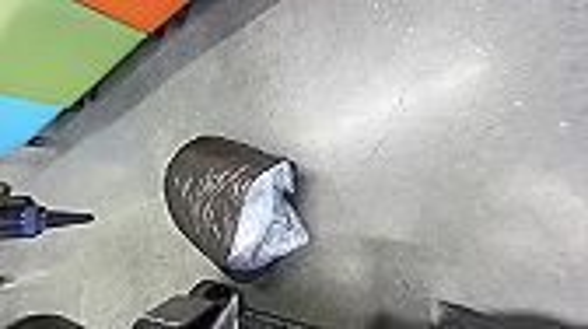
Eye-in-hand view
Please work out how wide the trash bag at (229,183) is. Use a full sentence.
Edge to edge, the trash bag at (229,183) spans 28.8 centimetres.
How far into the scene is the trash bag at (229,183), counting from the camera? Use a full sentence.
Measured from the camera, the trash bag at (229,183) is 67.7 centimetres away.
